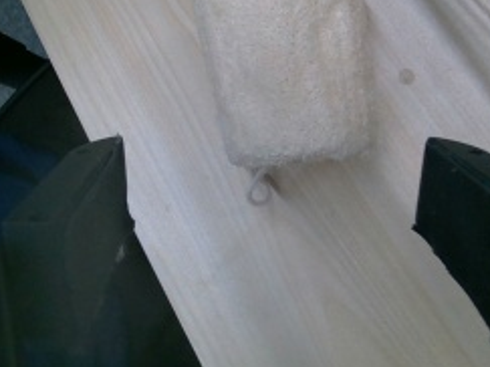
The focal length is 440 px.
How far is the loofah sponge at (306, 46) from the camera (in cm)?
14.6
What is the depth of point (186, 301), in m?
0.217
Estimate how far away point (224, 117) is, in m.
0.153
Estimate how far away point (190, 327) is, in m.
0.215
